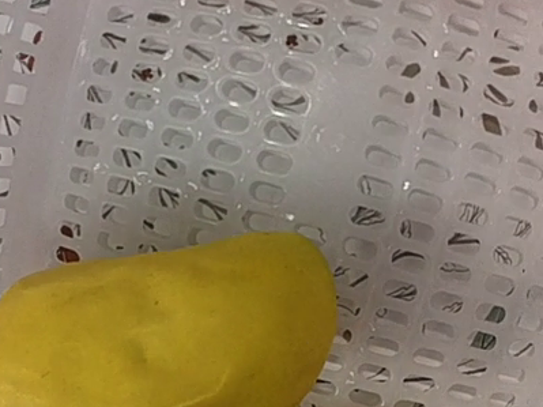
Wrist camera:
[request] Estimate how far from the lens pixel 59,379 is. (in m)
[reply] 0.096 meters
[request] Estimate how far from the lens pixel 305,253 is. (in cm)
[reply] 11.6 centimeters
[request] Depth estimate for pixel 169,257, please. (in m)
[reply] 0.110 meters
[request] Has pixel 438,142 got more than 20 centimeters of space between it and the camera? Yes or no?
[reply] no
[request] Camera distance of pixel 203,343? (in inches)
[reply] 3.8 inches
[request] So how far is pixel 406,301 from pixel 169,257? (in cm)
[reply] 7.5 centimeters
